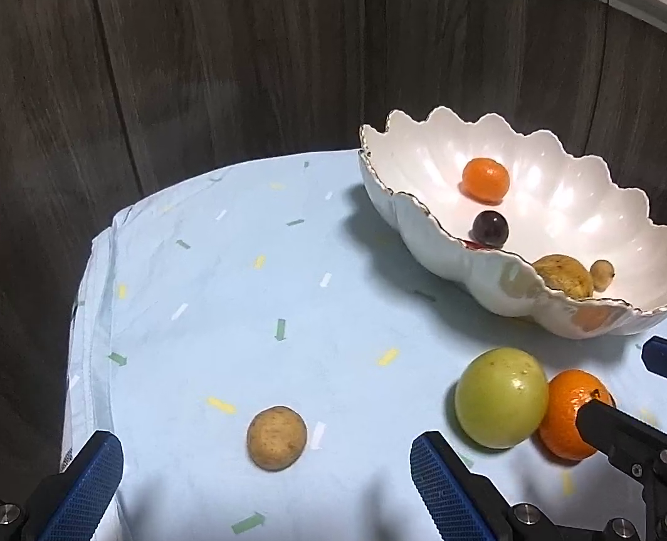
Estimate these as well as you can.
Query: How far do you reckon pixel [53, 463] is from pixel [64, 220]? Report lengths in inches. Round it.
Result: roughly 14 in
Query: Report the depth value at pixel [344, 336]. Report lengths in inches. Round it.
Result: 8 in, roughly.
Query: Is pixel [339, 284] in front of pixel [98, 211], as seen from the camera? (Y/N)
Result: Y.
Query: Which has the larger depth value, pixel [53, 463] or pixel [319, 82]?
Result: It's pixel [319, 82].
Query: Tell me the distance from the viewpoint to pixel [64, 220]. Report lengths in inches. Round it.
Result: Depth: 12 in.
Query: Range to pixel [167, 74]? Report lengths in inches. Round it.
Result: Roughly 14 in.
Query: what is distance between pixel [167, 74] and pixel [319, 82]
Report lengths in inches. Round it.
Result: About 10 in apart.
